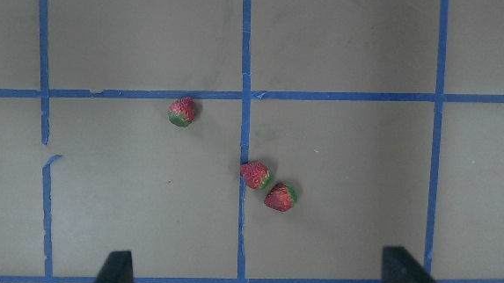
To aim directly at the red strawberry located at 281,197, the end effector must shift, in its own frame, down.
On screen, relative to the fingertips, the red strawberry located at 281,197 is higher.
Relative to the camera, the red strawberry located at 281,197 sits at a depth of 47.9 centimetres.
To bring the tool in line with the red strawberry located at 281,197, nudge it right.
